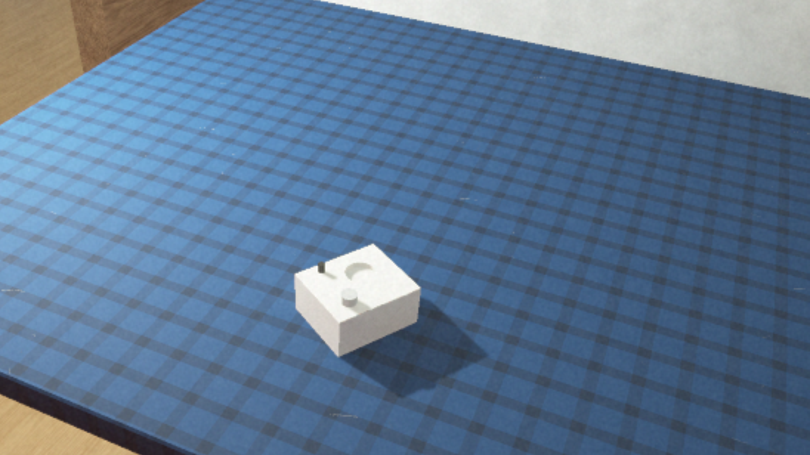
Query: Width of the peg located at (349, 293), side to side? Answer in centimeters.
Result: 1.4
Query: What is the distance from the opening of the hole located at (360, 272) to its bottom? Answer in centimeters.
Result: 0.5
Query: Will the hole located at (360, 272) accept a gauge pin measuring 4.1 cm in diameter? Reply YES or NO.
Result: NO.
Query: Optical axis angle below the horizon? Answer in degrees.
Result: 36
